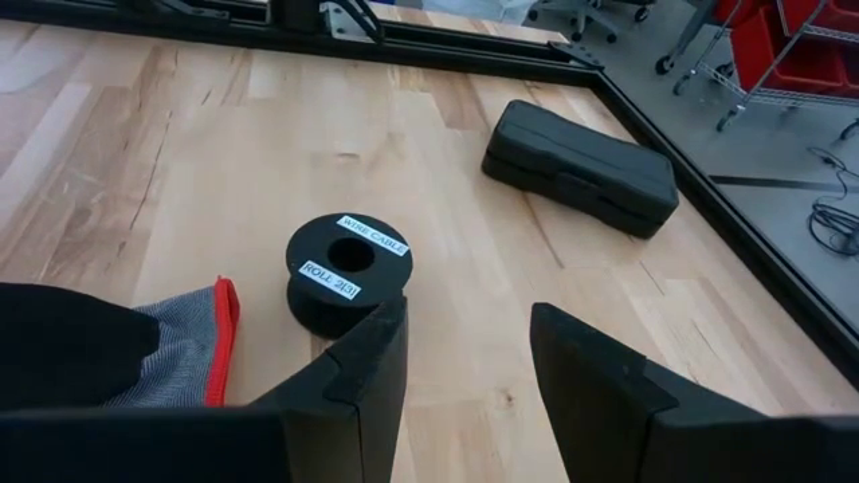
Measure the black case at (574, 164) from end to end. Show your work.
Real size: about 15.4 cm
Edges: (493, 131), (675, 206)
Size in pixels = sqrt((675 - 493)^2 + (206 - 131)^2) = 197 px
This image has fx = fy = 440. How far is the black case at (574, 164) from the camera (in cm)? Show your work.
Distance from the camera = focal length * real size / size in pixels = 440 * 15.4 / 197 = 34.4 cm
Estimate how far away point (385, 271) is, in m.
0.233
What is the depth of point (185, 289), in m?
0.237
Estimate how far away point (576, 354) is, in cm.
7.9
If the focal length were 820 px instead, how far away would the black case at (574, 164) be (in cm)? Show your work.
Distance from the camera = focal length * real size / size in pixels = 820 * 15.4 / 197 = 64.1 cm
